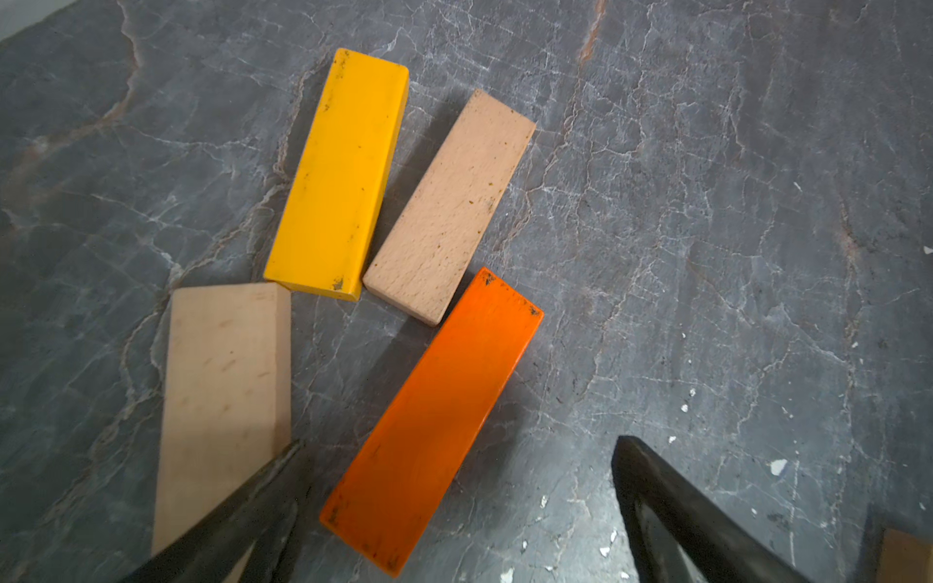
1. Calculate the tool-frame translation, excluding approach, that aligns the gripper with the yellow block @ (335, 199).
Left 45 mm, up 60 mm
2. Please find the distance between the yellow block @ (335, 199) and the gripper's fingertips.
91 mm
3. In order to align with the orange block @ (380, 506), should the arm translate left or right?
Left
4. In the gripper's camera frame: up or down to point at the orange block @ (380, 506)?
Down
